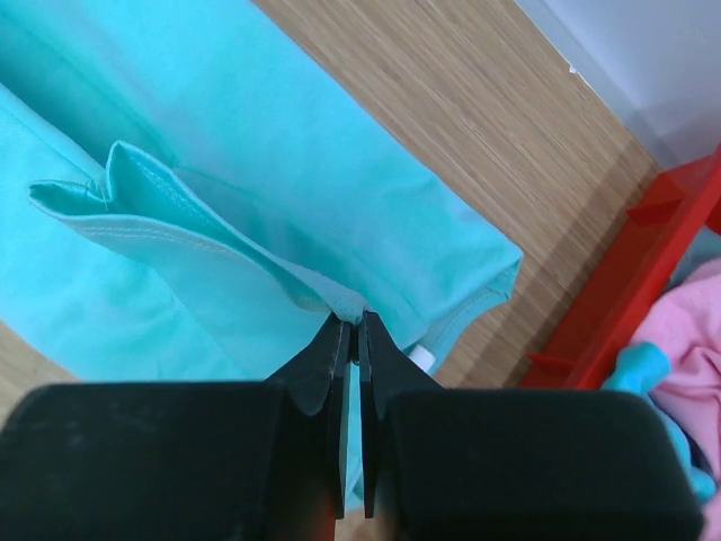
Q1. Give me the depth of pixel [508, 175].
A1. The camera is 0.329 metres from pixel [508, 175].

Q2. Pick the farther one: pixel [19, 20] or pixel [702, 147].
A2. Pixel [702, 147] is further.

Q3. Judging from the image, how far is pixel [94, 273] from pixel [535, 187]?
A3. It's about 0.303 metres.

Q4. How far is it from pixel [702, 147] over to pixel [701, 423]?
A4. Around 0.245 metres, point to point.

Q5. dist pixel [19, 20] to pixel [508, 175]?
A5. 0.320 metres or so.

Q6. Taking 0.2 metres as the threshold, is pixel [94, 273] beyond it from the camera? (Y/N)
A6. Y

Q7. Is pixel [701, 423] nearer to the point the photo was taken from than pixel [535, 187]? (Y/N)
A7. Y

